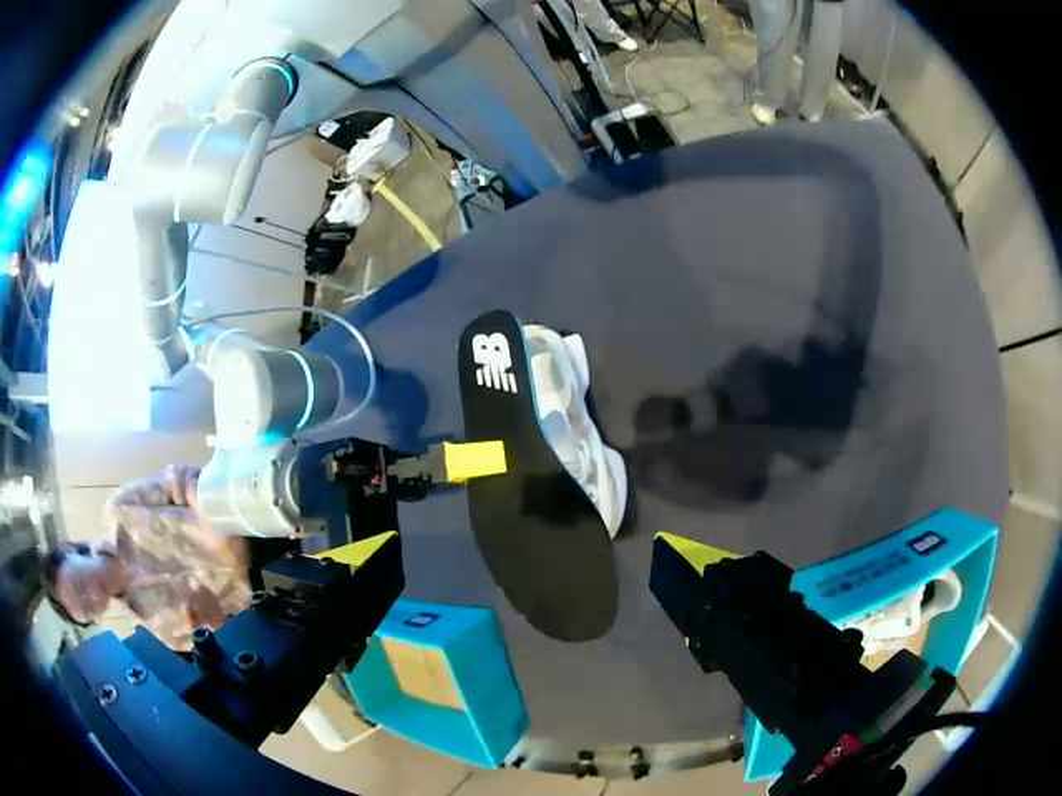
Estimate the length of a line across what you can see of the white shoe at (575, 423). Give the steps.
True size: about 26.4 cm
Edges: (542, 327), (614, 536)
Size in the image = sqrt((614 - 542)^2 + (536 - 327)^2) = 221 px
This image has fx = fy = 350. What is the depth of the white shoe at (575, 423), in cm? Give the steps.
Distance = focal length * true size / size in the image = 350 * 26.4 / 221 = 41.8 cm
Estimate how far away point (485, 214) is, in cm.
112.4
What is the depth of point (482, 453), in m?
0.234
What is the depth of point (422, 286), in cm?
61.0
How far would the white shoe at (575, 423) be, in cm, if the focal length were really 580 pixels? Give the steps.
Distance = focal length * true size / size in the image = 580 * 26.4 / 221 = 69.3 cm
